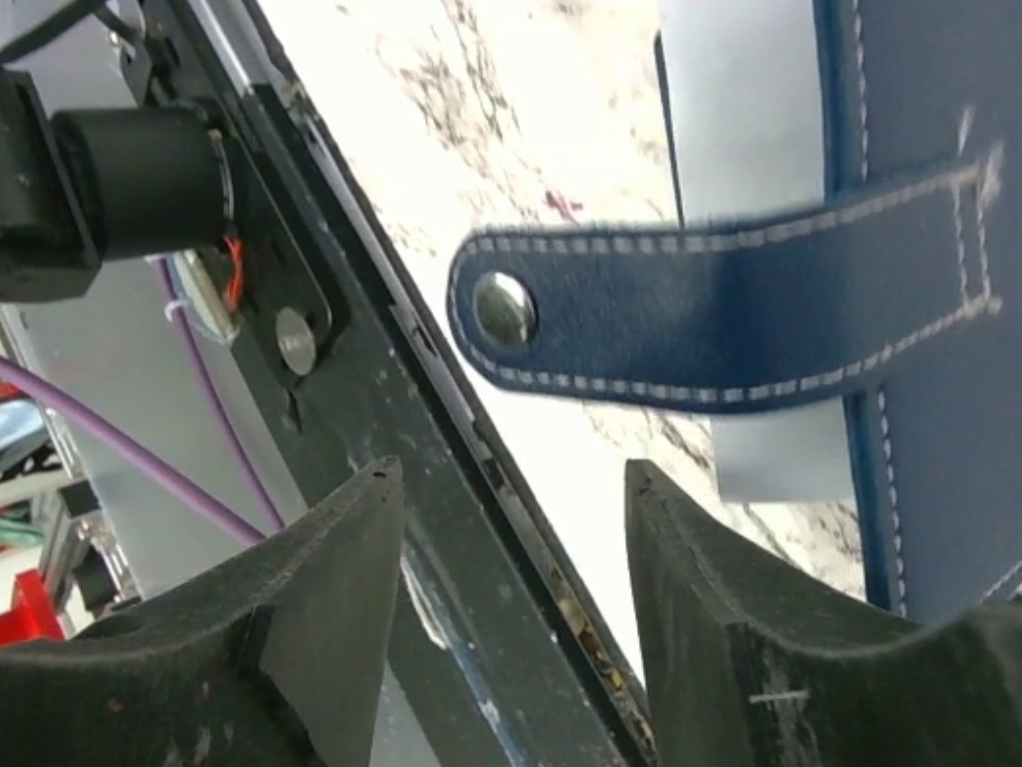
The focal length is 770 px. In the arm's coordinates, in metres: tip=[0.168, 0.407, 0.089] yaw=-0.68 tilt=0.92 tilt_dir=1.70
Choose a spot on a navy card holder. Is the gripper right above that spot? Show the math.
Navy card holder: pixel (968, 134)
Going straight down, the gripper lands at: (717, 387)
Offset right in the image ≈ 0.068 m
Offset up in the image ≈ 0.062 m
Image right, in the arm's axes = (cos(yaw), sin(yaw)) = (cos(-0.68), sin(-0.68)) = (0.778, -0.629)
Image up, in the arm's axes = (-sin(yaw), cos(yaw)) = (0.629, 0.778)
Move = offset right × image right + offset up × image up = 0.068 × (0.778, -0.629) + 0.062 × (0.629, 0.778) = (0.092, 0.005) m
New position = tip + move = (0.168, 0.407) + (0.092, 0.005) = (0.260, 0.412) m
Length of the move = √(0.092² + 0.005²) = 0.092 m
Lined up (within 0.02 m)? 0.092 ≥ 0.02, so no
